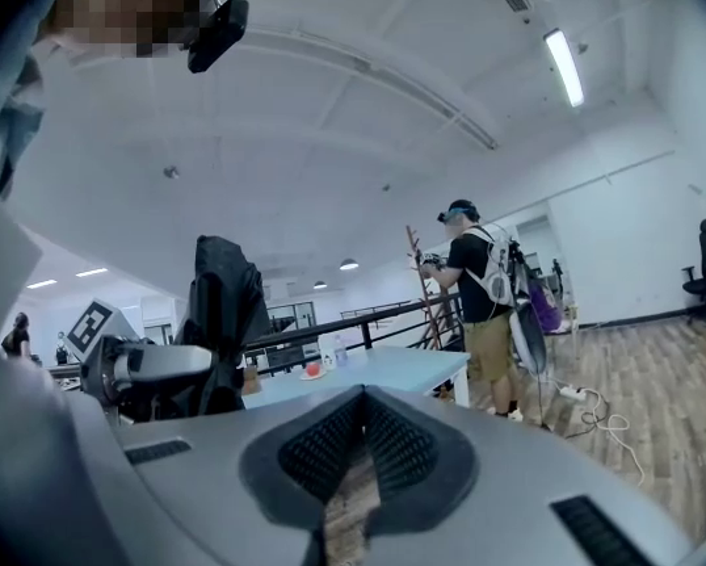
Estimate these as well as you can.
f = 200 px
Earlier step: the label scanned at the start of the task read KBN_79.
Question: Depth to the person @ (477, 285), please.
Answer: 1.01 m

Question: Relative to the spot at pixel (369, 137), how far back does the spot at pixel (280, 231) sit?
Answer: 2.31 m

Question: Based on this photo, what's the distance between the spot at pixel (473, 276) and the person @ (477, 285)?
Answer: 0.06 m

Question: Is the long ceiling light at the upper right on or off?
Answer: The long ceiling light is on.

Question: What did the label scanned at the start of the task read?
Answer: The label read KBN_79.

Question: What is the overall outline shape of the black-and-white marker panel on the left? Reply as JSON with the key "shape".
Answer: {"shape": "square"}

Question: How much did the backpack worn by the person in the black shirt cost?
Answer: Can't tell from the photo.

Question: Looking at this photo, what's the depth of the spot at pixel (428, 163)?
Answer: 3.50 m

